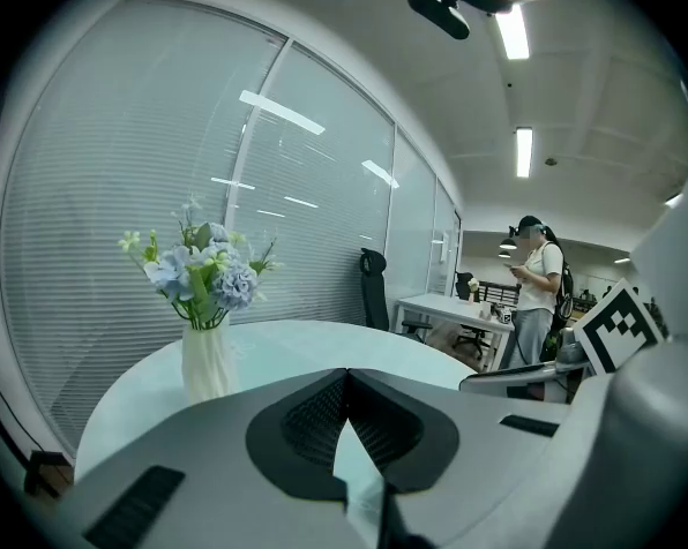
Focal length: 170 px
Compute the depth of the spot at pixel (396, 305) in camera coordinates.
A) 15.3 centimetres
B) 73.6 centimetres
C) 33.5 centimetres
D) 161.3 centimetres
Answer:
D
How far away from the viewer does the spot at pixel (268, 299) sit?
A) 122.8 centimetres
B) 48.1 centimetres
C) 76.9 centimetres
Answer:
C
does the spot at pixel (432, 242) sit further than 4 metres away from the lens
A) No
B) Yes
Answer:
A
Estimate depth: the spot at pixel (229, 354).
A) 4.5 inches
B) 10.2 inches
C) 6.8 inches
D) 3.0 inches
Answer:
C
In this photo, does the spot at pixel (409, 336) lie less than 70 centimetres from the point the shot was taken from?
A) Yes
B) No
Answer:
B
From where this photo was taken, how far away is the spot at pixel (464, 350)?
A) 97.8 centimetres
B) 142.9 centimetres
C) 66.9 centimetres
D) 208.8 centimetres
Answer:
D
